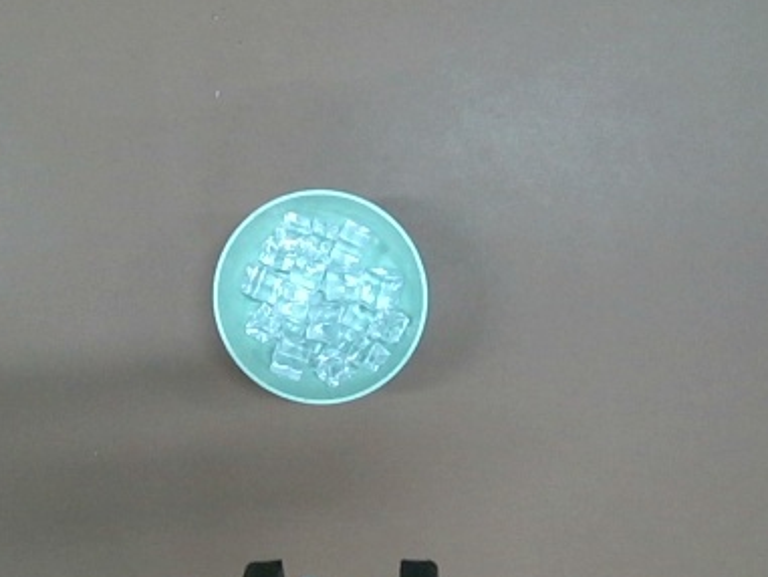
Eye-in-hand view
A crop window starts centred on the image; to bring it closer to the green bowl seen at (232, 331), should it slide left or right?
=> left
Someone directly in front of the camera, looking back at it, wants to face the green bowl seen at (232, 331). Should they turn right or left?
=> right
